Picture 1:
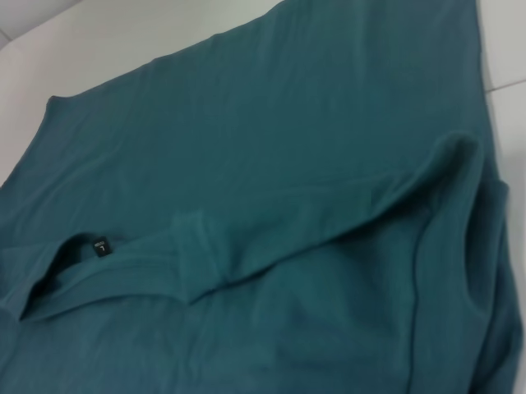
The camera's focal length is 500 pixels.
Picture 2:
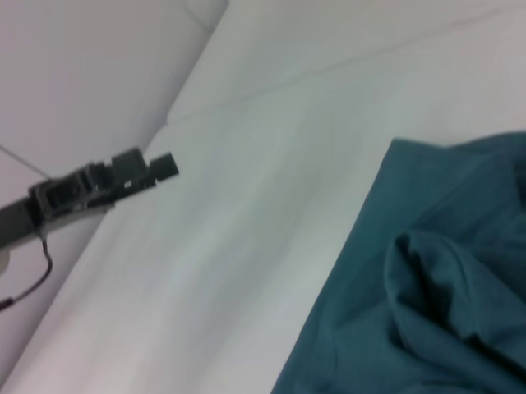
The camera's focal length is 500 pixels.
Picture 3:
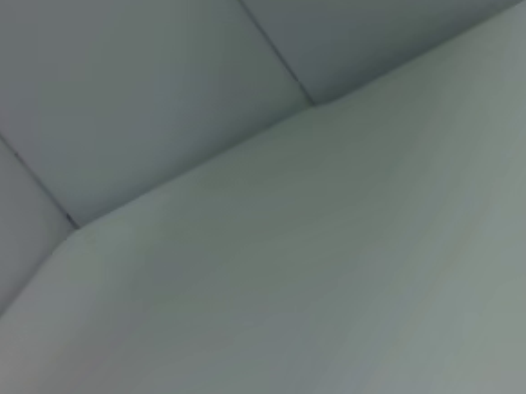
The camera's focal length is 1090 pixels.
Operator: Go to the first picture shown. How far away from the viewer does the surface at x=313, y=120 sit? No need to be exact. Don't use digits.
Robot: thirty-eight centimetres
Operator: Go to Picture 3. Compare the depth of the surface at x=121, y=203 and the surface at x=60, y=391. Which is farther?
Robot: the surface at x=121, y=203
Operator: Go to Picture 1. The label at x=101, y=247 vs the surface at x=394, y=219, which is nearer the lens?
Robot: the surface at x=394, y=219
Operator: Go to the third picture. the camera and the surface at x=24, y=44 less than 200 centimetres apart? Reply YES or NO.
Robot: YES
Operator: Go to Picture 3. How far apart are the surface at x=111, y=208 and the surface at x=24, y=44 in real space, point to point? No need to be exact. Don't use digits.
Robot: twenty-three centimetres
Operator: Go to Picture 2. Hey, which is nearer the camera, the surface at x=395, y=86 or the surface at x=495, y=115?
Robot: the surface at x=495, y=115
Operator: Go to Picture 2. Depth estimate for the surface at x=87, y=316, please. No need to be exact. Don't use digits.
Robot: sixty-four centimetres
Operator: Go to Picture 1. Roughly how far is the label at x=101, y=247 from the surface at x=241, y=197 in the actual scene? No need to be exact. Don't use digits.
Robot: fourteen centimetres
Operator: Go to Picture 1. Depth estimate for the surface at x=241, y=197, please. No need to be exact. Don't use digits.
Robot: thirty-six centimetres
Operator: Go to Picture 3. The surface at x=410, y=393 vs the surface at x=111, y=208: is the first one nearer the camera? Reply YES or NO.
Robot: YES
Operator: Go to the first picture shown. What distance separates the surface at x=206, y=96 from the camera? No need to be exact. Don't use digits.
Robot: forty-nine centimetres
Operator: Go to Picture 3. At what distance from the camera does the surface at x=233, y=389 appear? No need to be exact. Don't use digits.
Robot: seventy-two centimetres
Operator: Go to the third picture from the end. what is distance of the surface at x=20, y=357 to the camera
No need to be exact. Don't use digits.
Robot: thirty-eight centimetres
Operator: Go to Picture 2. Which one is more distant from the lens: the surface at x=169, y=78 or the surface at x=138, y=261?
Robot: the surface at x=169, y=78
